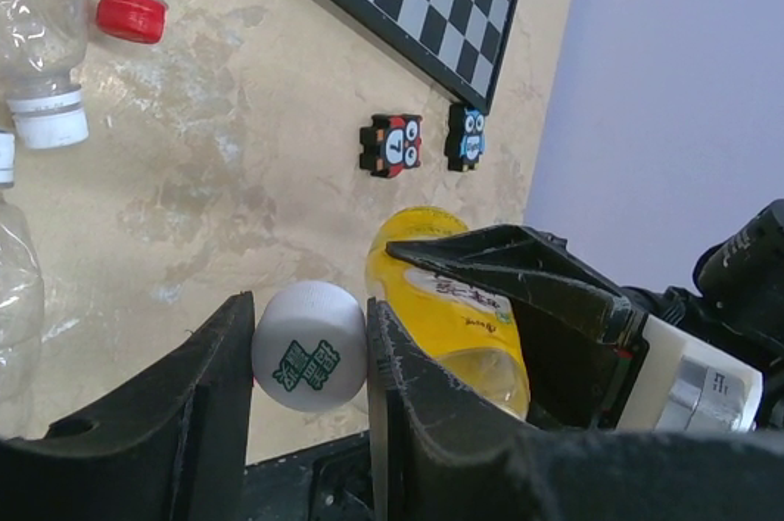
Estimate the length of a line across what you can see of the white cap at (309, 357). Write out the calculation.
True size: about 3.1 cm
Endpoints: (309, 281), (309, 411)
Size in the image = 411 - 281 = 130 px
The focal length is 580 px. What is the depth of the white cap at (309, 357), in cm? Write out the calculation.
Distance = focal length * true size / size in the image = 580 * 3.1 / 130 = 13.8 cm
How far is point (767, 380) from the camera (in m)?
0.28
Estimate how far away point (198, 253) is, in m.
0.38
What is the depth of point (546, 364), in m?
0.28
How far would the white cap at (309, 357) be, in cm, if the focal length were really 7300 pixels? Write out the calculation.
Distance = focal length * true size / size in the image = 7300 * 3.1 / 130 = 174.1 cm
